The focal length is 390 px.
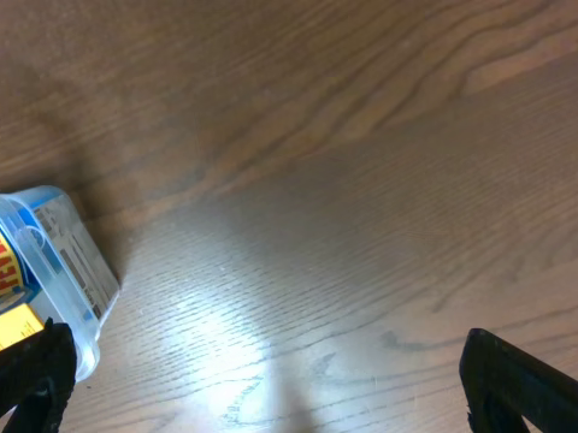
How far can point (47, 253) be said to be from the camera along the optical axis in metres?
0.246

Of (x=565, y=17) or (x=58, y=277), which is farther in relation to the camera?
(x=565, y=17)

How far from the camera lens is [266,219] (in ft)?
1.088

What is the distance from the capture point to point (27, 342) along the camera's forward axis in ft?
0.252

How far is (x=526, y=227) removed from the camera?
36.2 cm

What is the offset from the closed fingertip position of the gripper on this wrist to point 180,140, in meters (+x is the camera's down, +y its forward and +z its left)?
(-0.095, 0.212, 0.082)

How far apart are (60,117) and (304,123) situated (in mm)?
190

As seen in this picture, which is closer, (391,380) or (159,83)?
(159,83)

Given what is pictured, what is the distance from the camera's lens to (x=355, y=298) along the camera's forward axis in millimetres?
360

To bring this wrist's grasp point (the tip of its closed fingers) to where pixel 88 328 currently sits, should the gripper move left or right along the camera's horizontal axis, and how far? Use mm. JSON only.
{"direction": "left", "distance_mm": 131}

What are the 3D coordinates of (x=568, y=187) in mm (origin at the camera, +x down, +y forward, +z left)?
(-26, 357, -247)

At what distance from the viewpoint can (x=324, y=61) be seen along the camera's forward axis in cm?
30.6

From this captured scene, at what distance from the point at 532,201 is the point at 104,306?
373mm

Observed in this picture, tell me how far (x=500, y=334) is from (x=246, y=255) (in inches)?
10.18

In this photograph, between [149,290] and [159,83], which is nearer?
[159,83]

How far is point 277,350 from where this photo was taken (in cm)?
36.3

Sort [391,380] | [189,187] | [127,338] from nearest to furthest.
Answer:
[189,187], [127,338], [391,380]

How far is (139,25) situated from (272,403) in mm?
350

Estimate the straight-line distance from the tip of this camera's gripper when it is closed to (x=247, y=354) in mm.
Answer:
283

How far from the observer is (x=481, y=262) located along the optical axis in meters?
0.365

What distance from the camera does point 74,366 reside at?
94mm

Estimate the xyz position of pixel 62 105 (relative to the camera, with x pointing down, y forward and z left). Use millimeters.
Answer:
(-86, 290, 175)

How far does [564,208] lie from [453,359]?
0.172 metres

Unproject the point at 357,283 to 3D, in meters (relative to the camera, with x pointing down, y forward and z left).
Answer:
(0.060, 0.356, -0.061)

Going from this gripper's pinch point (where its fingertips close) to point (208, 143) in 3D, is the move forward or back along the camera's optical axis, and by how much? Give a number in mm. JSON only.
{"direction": "forward", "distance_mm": 216}

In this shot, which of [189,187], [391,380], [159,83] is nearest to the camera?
[159,83]

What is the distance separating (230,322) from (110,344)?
0.110 m
